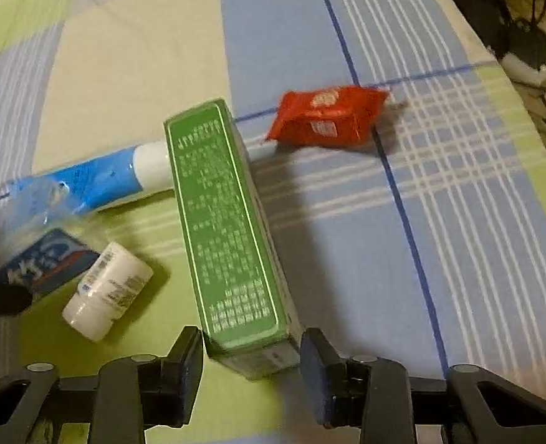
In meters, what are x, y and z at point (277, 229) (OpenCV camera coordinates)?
(0.002, 0.004, 0.236)

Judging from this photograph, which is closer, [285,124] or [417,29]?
[285,124]

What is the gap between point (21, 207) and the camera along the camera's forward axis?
211mm

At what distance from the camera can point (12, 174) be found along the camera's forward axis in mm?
295

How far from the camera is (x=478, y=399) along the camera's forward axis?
0.07m

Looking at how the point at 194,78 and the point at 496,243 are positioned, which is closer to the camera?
the point at 496,243

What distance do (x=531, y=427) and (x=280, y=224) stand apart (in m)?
0.18

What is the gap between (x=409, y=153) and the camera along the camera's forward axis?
0.24 metres

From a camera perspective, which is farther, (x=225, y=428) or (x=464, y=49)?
(x=464, y=49)

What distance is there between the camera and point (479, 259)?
20.6 cm

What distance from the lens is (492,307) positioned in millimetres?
195

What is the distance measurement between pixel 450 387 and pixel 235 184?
0.342 feet

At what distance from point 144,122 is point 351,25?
0.490 ft

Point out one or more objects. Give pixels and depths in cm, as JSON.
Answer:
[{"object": "red packet", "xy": [327, 117], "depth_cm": 22.7}, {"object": "green box", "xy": [230, 226], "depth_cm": 15.6}]

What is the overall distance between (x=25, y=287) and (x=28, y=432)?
0.18 meters

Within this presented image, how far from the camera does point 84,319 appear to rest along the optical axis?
214 mm

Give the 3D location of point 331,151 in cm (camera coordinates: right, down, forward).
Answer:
(3.2, -3.8, 24.8)

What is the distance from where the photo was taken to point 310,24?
11.50 inches
